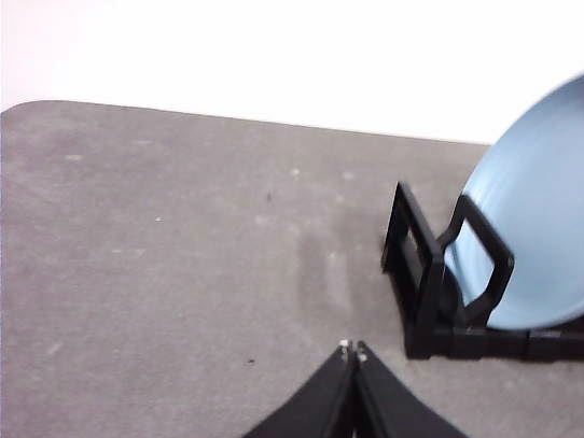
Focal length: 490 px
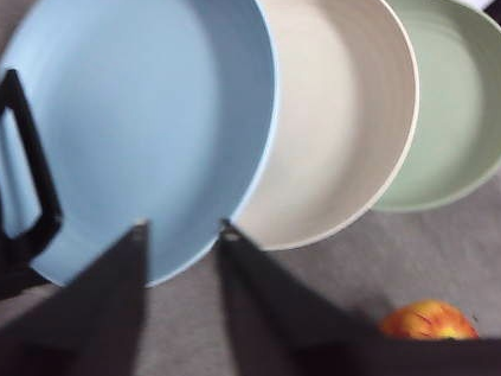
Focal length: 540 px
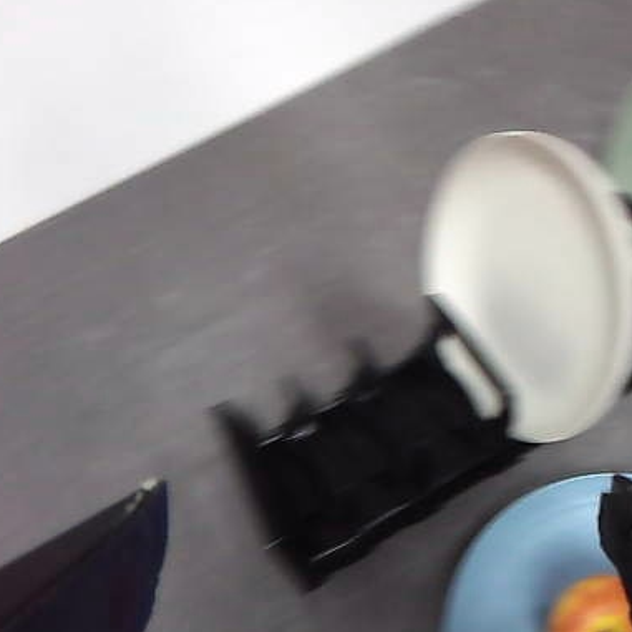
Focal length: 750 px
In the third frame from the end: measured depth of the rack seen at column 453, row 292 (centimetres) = 36.0
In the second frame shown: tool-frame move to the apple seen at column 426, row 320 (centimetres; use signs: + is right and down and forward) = +16.8, +18.3, +18.9
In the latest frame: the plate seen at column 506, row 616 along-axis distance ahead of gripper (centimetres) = 26.3
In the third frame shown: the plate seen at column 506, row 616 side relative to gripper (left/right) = right
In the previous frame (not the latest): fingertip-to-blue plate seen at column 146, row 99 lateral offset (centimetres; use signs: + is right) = -2.2
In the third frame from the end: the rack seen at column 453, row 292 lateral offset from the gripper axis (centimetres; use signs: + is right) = +7.4
